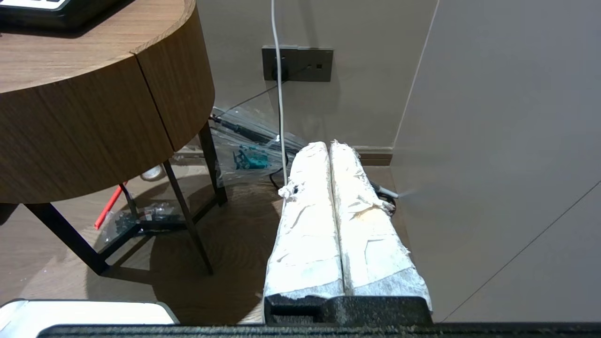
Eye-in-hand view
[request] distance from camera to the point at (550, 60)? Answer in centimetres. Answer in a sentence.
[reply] Relative to the camera, the point at (550, 60) sits at a depth of 35.4 cm.
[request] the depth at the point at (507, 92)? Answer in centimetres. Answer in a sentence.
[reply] The camera sees the point at (507, 92) at a depth of 42.7 cm.
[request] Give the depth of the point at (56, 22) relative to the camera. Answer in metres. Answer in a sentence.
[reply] The z-distance from the camera to the point at (56, 22) is 0.345 m.
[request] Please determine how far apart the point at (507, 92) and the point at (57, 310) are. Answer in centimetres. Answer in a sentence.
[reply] From the point at (507, 92) to the point at (57, 310) it is 74.6 cm.
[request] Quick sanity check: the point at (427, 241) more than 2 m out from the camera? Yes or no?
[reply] no
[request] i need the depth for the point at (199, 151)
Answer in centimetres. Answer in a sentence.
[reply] The point at (199, 151) sits 101.9 cm from the camera.
